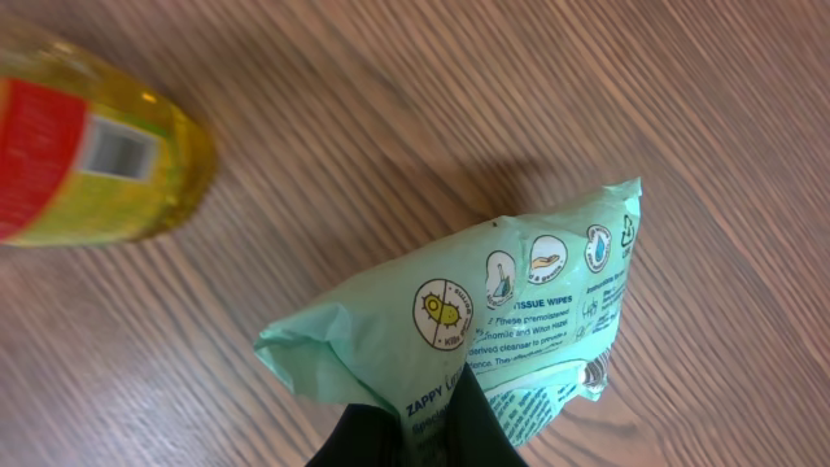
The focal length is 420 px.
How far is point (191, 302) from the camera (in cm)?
19.0
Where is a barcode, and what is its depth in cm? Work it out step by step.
Pixel: (122, 148)
Edge pixels: (115, 177), (126, 126)
Apparent span = sqrt((126 - 115)^2 + (177 - 126)^2) = 52 px
Actual span: about 1.6 cm
Distance = focal length * actual span / apparent span = 420 * 1.6 / 52 = 12.9 cm
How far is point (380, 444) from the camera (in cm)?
6.1
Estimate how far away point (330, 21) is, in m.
0.192
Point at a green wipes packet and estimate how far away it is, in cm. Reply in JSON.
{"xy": [499, 300], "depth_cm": 9.3}
